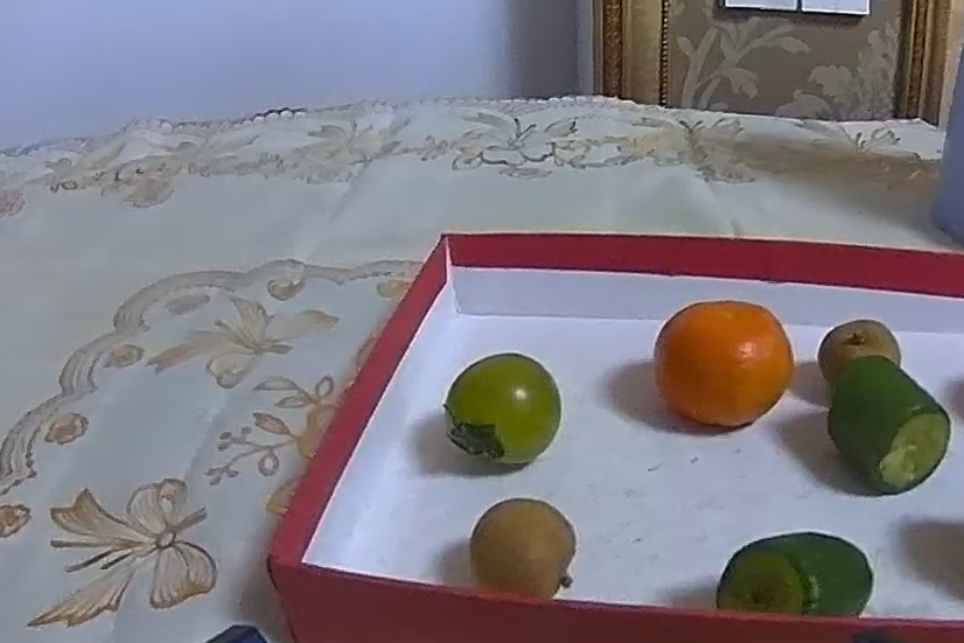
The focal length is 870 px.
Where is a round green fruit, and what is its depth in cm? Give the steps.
Pixel: (504, 406)
Endpoints: (446, 394), (560, 422)
Size in the image = sqrt((560 - 446)**2 + (422 - 394)**2) = 117 px
Physical size ~ 3.5 cm
Depth = focal length * physical size / size in the image = 870 * 3.5 / 117 = 26.0 cm
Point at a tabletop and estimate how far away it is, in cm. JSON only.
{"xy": [2, 384], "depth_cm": 31.9}
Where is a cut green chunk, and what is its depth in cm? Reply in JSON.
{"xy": [887, 428], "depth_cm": 24.2}
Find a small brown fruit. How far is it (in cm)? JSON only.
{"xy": [858, 350], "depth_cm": 28.0}
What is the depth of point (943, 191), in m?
0.443
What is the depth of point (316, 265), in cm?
40.0
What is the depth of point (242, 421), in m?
0.291
